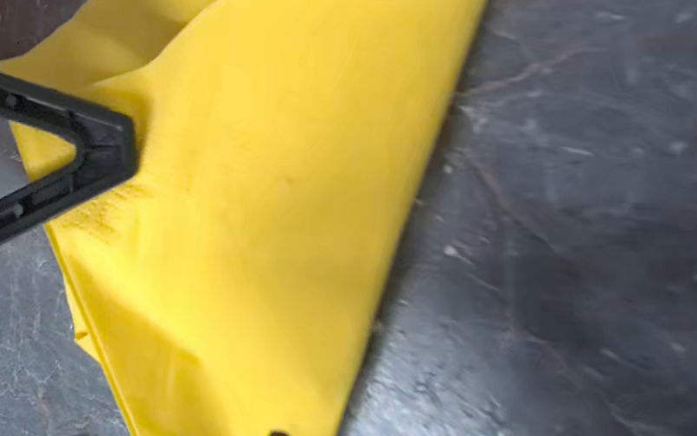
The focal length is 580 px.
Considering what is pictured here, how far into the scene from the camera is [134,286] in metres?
0.156

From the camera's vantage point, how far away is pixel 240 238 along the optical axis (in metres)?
0.143

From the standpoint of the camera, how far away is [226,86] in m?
0.135

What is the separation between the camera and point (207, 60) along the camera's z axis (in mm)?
135

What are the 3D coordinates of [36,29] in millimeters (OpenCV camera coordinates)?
(-128, -73, 212)

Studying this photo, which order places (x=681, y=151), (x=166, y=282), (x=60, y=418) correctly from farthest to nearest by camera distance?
1. (x=60, y=418)
2. (x=166, y=282)
3. (x=681, y=151)

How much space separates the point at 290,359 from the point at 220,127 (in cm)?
5.7

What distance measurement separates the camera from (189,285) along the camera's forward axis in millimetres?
150

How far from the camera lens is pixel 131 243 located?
0.495 ft

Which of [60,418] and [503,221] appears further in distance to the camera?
[60,418]

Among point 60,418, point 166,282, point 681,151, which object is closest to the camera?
point 681,151

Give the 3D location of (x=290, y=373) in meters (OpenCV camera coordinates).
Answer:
(-0.016, 0.036, 0.152)

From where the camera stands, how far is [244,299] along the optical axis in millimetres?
148

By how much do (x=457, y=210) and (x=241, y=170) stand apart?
5.0cm

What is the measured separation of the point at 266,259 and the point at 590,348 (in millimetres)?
67

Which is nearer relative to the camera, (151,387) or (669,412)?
(669,412)

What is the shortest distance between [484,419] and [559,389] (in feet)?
0.055

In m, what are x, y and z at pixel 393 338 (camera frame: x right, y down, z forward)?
(0.008, 0.026, 0.153)

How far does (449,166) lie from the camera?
14.5 cm

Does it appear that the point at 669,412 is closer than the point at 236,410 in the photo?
Yes

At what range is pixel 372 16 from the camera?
132mm

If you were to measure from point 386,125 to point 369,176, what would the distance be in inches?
0.46

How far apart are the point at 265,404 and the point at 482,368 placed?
2.07 inches
